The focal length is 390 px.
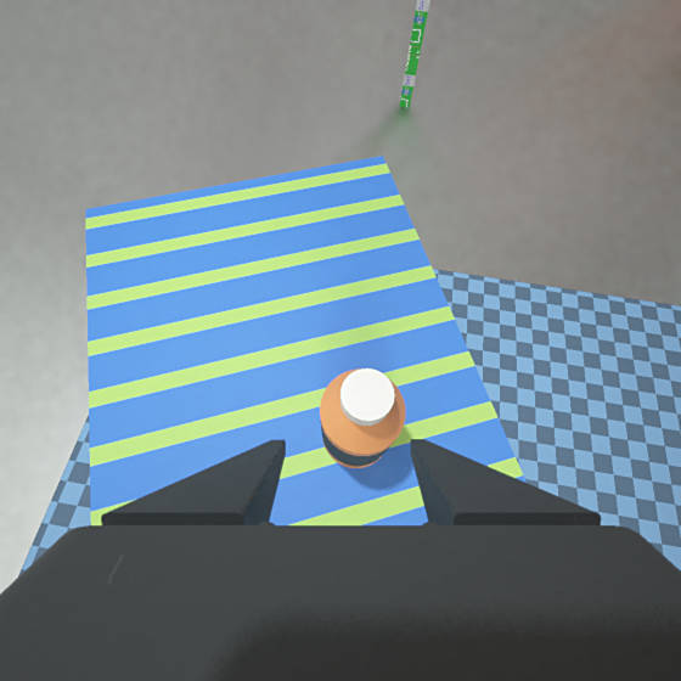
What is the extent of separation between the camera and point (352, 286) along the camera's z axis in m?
0.381

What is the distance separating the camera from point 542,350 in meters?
0.359

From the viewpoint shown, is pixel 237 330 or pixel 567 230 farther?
pixel 567 230

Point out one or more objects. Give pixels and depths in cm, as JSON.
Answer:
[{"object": "bottle", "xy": [360, 417], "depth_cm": 21.5}]

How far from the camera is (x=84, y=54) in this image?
149.5cm

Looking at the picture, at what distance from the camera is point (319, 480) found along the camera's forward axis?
1.009 ft

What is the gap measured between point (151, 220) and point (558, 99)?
164.1 cm

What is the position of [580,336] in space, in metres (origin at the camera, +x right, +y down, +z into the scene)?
(0.223, -0.004, 0.366)

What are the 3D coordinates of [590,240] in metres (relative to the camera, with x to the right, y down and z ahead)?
(0.755, -0.303, 1.189)

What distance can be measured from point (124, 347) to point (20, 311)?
95.9 centimetres

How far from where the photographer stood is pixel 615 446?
32.5 centimetres

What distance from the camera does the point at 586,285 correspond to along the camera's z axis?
3.683ft

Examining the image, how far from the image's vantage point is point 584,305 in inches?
14.95

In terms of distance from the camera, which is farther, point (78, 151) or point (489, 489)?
point (78, 151)

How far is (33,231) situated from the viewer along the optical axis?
1151 mm

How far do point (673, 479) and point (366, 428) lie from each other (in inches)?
10.72

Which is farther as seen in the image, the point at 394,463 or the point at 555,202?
the point at 555,202

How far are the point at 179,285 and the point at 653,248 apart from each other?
1.376 meters
